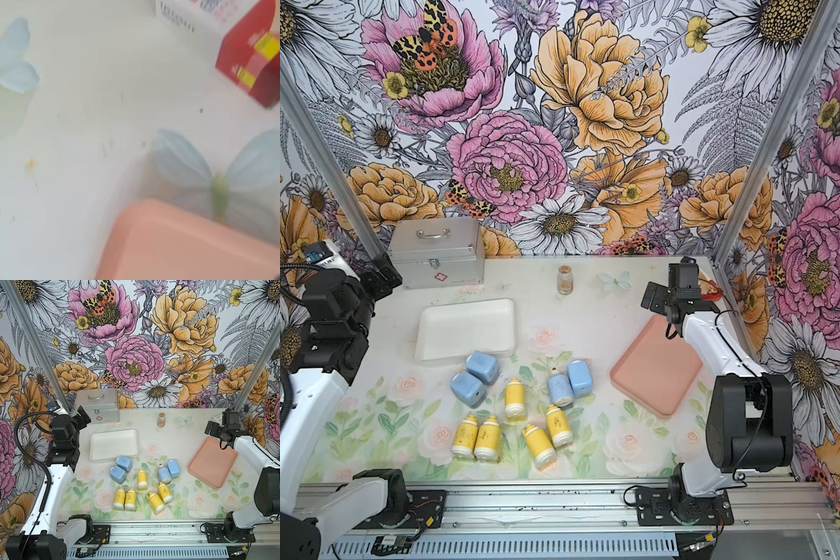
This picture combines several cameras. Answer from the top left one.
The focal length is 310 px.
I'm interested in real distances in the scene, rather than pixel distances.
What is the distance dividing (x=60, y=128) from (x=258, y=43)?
18.0 cm

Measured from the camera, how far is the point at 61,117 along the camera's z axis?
11.12 inches

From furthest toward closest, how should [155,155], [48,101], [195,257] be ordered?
[48,101] → [155,155] → [195,257]

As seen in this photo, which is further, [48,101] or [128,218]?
[48,101]

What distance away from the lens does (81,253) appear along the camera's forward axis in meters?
0.25

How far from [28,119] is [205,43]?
17.4cm

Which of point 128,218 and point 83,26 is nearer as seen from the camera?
point 128,218

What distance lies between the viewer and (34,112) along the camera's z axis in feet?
0.94

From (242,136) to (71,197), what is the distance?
15.1cm

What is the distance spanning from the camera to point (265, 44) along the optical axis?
239 mm

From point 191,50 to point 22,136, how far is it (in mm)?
175

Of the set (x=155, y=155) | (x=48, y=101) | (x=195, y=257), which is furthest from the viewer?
(x=48, y=101)

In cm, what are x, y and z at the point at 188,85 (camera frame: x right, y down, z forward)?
(4.3, -4.6, 27.7)

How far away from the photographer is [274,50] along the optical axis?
237 mm

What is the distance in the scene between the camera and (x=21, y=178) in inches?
10.75

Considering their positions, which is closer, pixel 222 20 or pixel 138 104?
pixel 222 20

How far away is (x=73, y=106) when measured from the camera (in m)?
0.28

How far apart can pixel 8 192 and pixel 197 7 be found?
0.722ft

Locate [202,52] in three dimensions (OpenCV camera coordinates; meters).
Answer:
(0.056, -0.074, 0.278)

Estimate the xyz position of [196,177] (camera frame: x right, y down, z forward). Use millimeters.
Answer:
(45, 27, 258)

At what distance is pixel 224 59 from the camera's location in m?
0.26

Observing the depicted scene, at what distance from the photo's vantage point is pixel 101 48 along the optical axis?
0.29 metres

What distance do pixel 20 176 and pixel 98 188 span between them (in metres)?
0.07
